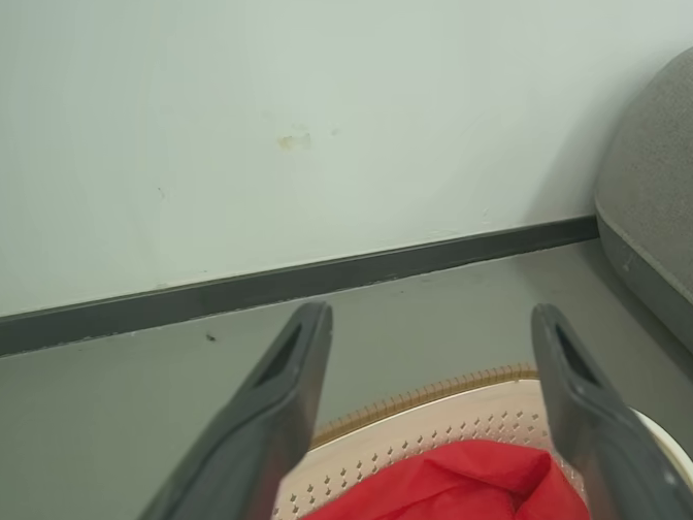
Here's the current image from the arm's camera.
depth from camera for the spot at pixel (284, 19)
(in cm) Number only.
43.7

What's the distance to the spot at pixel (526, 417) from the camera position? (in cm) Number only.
38.6

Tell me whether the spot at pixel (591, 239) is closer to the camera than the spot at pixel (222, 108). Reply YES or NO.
NO

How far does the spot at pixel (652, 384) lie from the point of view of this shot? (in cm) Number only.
52.1

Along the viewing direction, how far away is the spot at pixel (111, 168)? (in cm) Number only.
47.7

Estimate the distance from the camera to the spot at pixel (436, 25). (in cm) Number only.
47.0

